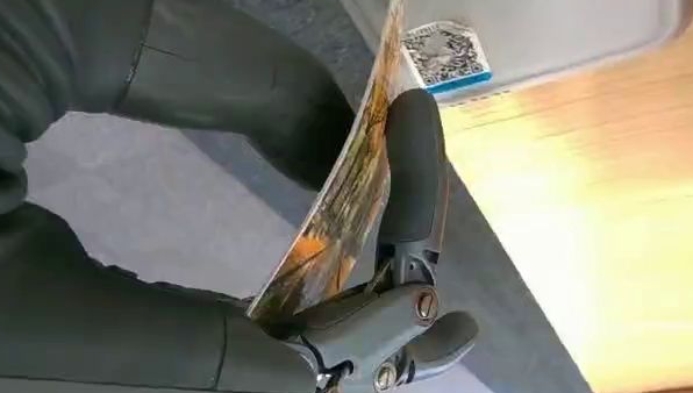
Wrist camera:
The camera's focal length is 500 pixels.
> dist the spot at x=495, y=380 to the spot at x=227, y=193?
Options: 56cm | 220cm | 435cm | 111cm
220cm
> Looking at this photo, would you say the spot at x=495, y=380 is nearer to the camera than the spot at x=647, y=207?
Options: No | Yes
No
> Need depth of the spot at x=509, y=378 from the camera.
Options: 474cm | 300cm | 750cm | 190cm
300cm
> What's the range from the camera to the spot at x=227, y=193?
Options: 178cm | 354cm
178cm
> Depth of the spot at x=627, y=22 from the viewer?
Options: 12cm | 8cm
12cm
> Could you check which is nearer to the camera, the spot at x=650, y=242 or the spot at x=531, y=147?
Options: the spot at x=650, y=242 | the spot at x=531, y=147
the spot at x=531, y=147
